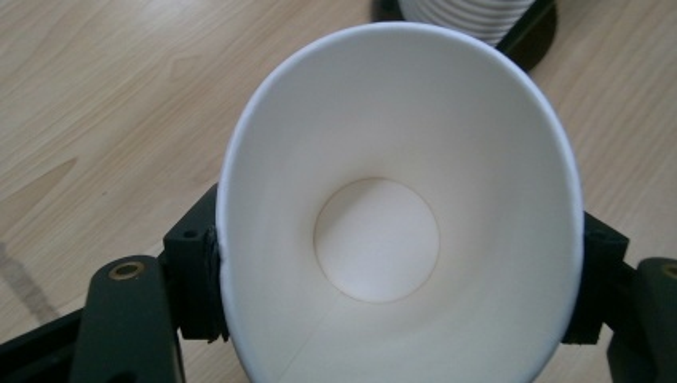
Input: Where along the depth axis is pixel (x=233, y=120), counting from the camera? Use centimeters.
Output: 18.5 cm.
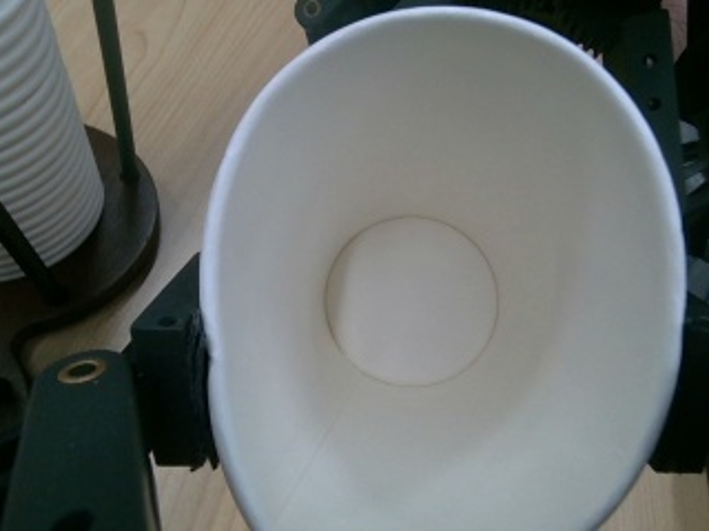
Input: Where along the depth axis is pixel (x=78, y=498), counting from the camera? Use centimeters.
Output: 4.7 cm.
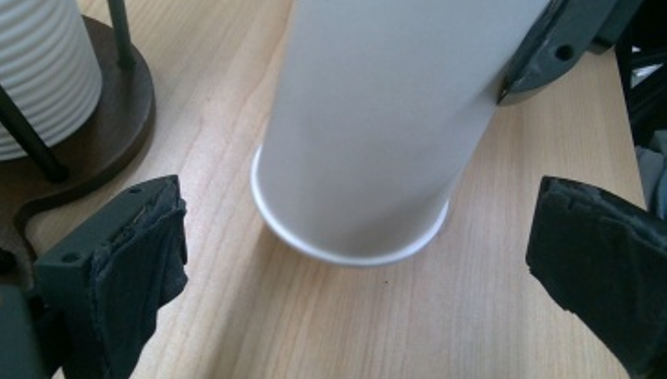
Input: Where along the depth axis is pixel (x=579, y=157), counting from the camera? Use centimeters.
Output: 25.0 cm.
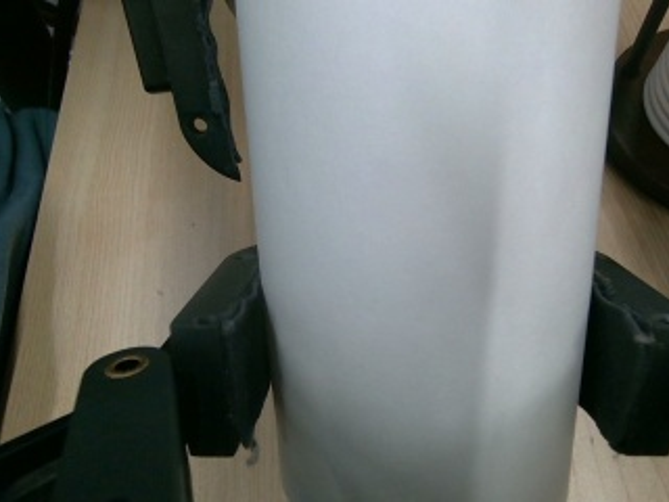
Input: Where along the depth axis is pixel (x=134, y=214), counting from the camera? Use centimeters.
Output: 21.9 cm.
